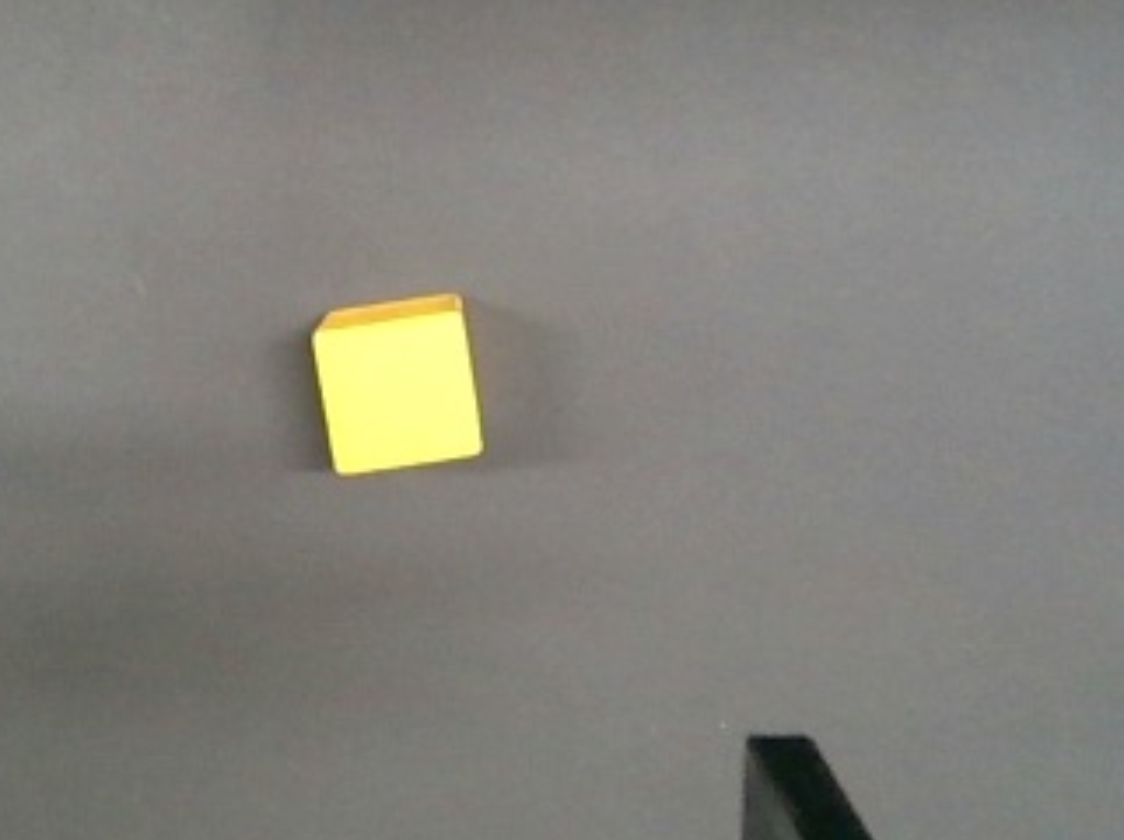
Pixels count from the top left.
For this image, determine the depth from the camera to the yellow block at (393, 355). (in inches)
17.6 inches.
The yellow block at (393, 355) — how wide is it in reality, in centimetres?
4.9 centimetres.
